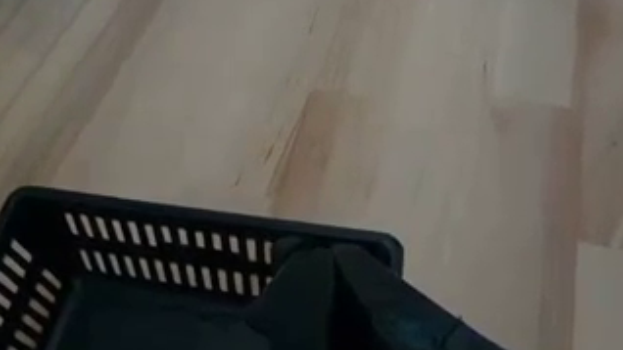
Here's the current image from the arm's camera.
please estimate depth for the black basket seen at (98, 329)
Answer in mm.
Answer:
271
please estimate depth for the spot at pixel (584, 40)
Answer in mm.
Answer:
377
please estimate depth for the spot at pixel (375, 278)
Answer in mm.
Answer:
90
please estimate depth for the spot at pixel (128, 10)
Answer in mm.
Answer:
396
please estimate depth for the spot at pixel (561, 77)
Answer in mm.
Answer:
361
